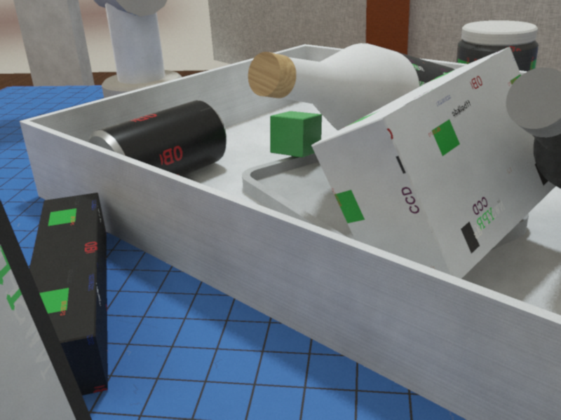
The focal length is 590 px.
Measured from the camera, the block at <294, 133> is 56 cm away.
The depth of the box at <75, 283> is 35 cm.
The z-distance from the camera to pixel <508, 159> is 38 cm.
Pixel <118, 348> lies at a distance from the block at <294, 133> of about 28 cm.
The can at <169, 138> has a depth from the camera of 54 cm.
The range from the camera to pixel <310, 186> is 54 cm.
